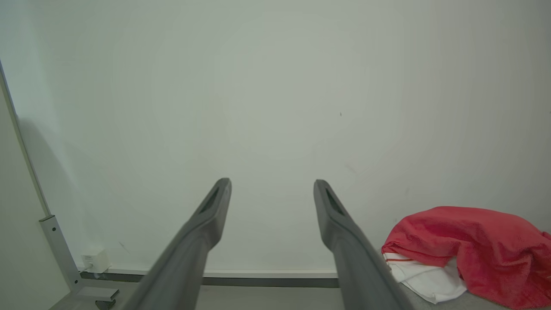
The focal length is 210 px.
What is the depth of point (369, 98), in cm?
56.5
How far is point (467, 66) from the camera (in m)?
0.505
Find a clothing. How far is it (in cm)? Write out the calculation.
Pixel: (465, 240)
Edge pixels: (464, 281), (492, 210)
Size in pixels = √((492 - 464)² + (281 - 210)²) = 76 px
True size ≈ 10.8 cm
Distance = focal length × true size / size in pixels = 210 × 10.8 / 76 = 29.8 cm
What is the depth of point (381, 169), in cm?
61.1
